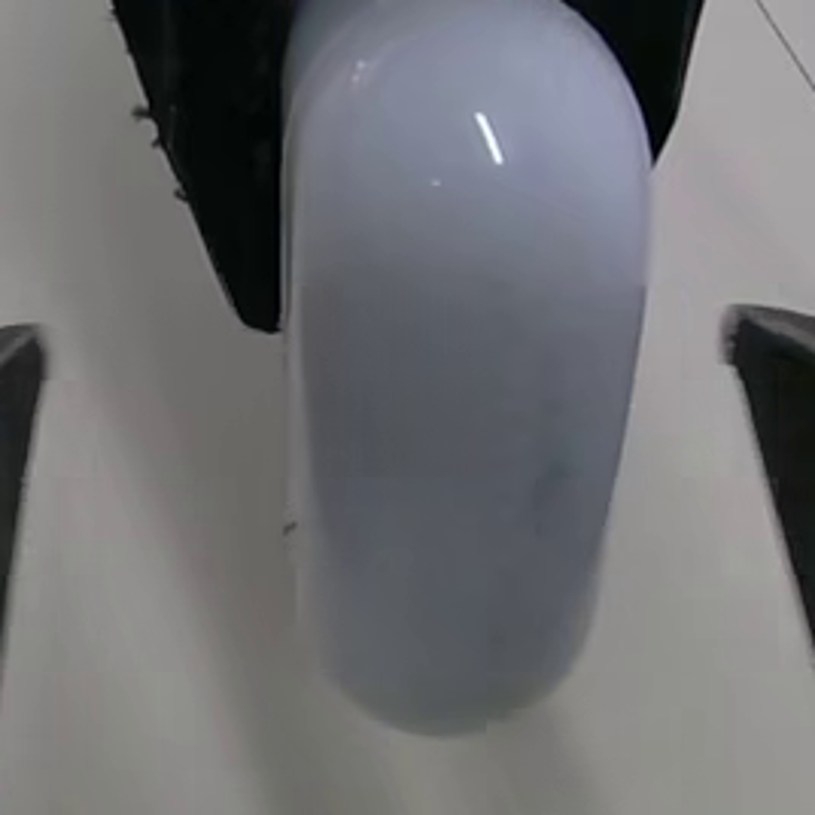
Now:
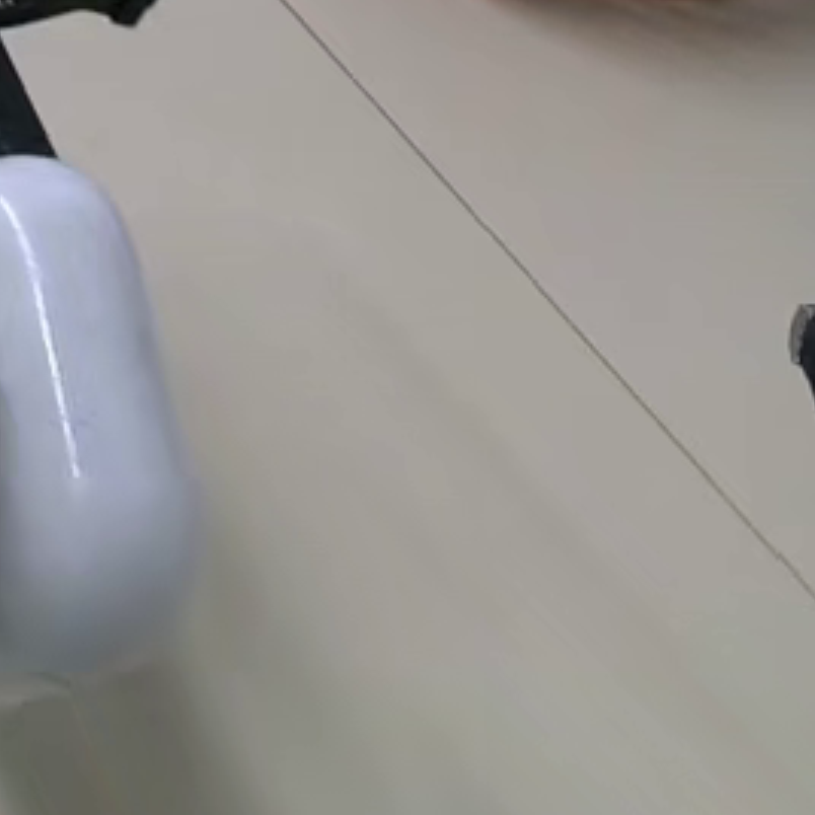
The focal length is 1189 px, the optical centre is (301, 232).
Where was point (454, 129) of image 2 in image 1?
out of view
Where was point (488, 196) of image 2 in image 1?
out of view
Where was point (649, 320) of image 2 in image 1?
out of view
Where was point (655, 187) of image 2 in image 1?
out of view
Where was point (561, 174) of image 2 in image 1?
out of view
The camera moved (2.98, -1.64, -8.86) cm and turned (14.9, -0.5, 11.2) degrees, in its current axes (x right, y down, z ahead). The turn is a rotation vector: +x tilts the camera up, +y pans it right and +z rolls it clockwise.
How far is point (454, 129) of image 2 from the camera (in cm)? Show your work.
Match in image 1: out of view, so can't triangulate
Estimated depth ~ 44.4 cm
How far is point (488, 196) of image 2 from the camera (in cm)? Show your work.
Match in image 1: out of view, so can't triangulate
Estimated depth ~ 41.9 cm
